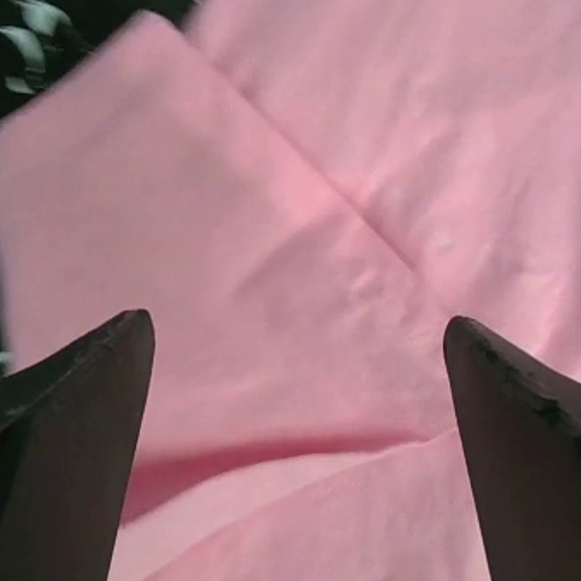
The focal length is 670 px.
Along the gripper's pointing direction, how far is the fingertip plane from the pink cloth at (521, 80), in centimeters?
12.4
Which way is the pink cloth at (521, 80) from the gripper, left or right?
right
